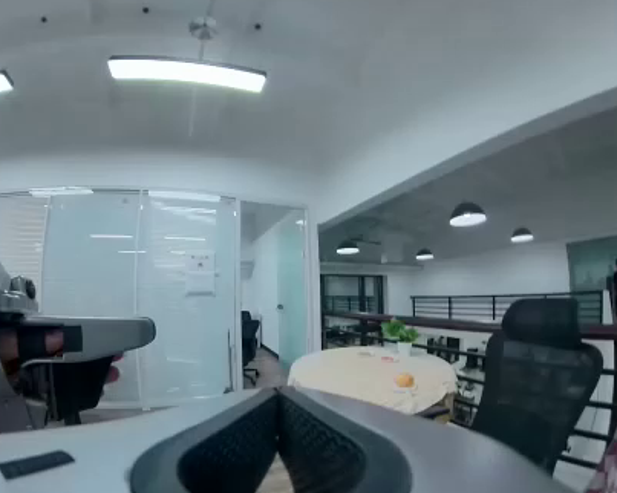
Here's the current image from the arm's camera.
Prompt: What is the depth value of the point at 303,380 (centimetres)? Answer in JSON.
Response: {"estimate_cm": 111.3}

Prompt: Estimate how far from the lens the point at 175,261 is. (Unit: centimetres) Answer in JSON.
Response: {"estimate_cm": 224.8}

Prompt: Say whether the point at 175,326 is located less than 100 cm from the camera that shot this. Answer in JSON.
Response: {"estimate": false}

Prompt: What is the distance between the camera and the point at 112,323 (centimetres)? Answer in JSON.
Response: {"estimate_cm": 13.6}

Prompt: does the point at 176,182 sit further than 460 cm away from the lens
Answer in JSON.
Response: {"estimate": false}

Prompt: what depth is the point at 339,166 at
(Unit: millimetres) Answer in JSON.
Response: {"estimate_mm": 2886}

